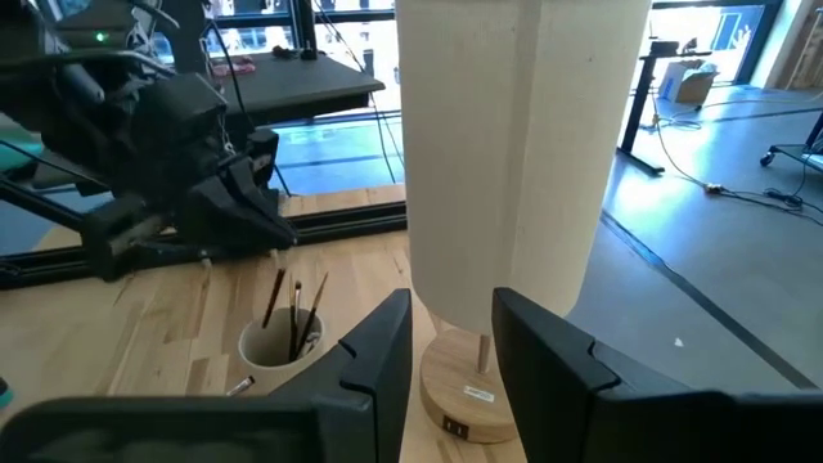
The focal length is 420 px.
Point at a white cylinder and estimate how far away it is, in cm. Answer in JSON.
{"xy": [518, 64], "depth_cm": 21.1}
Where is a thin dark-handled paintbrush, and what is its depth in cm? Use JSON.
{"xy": [306, 329], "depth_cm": 43.7}
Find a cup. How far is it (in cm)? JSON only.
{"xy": [264, 341], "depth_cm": 43.7}
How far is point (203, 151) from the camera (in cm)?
31.5
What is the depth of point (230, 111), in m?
0.914
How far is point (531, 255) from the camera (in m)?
0.284
